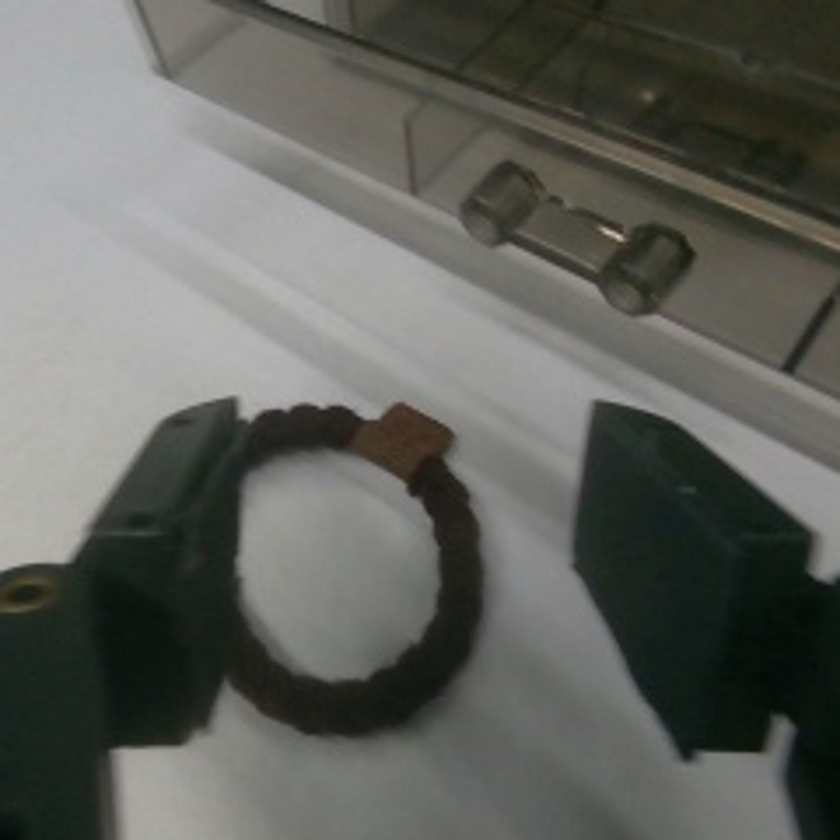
The small brown tag is placed, relative to the small metal handle, to the left in this shot.
For the small metal handle versus the small brown tag in the camera frame, the vertical direction is up.
